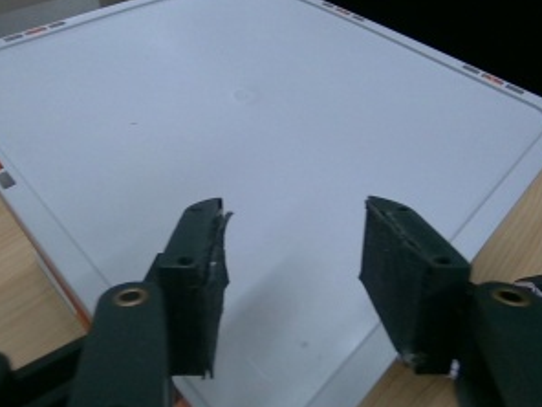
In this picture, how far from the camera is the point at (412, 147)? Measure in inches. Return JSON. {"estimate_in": 7.5}
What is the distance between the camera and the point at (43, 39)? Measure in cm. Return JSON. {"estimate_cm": 22.1}
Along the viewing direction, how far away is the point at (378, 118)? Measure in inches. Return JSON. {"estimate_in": 8.0}
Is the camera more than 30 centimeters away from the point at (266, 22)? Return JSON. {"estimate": false}
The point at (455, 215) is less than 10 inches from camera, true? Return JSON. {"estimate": true}
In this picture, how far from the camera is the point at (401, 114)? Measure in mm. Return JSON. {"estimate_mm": 207}
